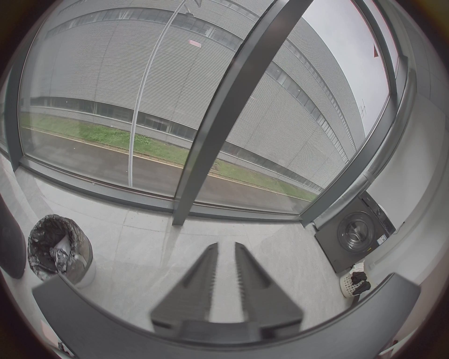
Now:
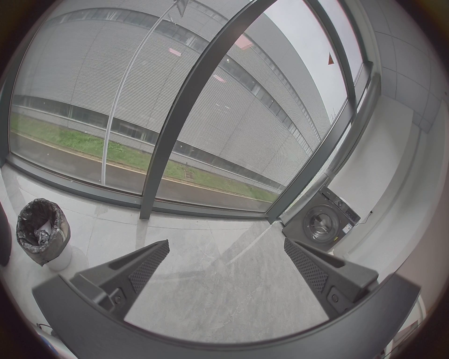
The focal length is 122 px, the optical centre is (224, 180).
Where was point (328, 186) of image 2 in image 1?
[368, 191]
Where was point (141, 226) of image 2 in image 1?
[174, 234]
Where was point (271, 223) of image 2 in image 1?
[304, 226]
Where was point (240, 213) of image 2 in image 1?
[275, 216]
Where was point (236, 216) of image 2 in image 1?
[271, 219]
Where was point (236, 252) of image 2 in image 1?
[273, 261]
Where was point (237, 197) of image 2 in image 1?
[276, 199]
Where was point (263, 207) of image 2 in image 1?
[297, 209]
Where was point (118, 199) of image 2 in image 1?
[148, 203]
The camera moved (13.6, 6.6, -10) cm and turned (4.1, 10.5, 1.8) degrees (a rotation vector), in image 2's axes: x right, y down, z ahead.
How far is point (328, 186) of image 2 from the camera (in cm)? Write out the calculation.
Match in image 1: (368, 191)
Lens distortion: too large to triangulate
Depth ≈ 119.0 cm
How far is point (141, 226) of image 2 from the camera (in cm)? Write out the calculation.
Match in image 1: (174, 234)
Lens distortion: too large to triangulate
Depth ≈ 63.1 cm
